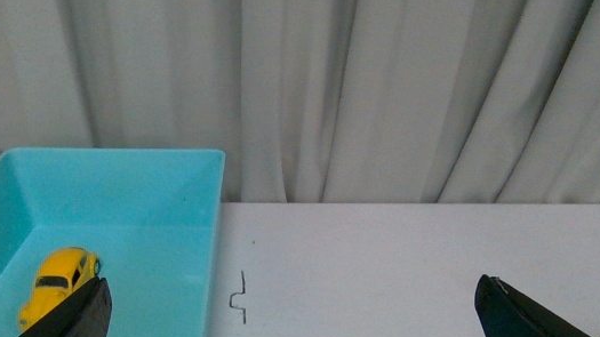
what's the forward distance to the yellow beetle toy at [58, 281] from the fingertips along the gripper's axis
A rough figure will do. Don't use digits.
twenty-four centimetres

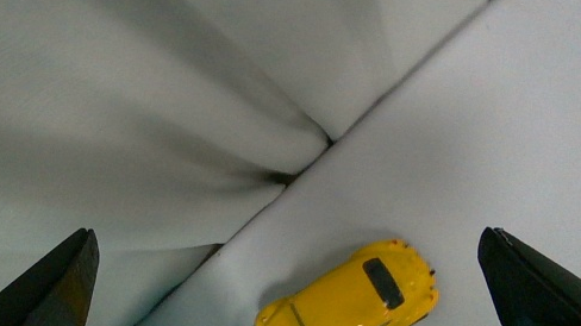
what's the forward distance to the toy from the fingertips along the gripper's axis
A rough figure will do. Don't use digits.
eight centimetres

